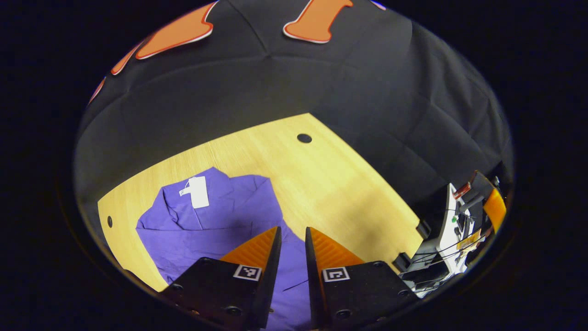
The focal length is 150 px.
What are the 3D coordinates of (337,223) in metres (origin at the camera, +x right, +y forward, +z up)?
(0.120, 0.359, -0.170)

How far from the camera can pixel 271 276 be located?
0.064 m

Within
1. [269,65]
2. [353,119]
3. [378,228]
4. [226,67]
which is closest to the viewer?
[226,67]

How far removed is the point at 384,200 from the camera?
43.1 cm

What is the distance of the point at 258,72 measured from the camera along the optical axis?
0.301 m

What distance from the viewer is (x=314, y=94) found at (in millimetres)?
509

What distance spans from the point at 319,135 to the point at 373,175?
0.932 feet

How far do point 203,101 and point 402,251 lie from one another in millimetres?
783

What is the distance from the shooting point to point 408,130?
1.750 feet

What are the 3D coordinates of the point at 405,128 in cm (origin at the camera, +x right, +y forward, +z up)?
(53.6, 52.7, 21.8)

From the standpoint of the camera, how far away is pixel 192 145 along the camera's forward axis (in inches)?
16.76

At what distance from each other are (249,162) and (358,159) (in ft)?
1.321

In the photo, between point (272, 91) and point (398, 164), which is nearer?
point (272, 91)

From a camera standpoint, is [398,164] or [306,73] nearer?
[306,73]

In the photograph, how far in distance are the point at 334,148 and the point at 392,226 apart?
39.3 cm

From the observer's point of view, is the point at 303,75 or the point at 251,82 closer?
the point at 251,82

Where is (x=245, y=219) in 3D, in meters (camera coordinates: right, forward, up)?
(-0.115, 0.324, -0.140)

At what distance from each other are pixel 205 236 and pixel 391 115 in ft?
2.741

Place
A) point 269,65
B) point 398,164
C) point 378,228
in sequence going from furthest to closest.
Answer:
point 398,164 > point 378,228 > point 269,65

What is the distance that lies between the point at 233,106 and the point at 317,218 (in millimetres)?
430

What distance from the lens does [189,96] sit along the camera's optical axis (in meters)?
0.246

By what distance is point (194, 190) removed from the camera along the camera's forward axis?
342 millimetres

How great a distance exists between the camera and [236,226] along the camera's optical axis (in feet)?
1.005
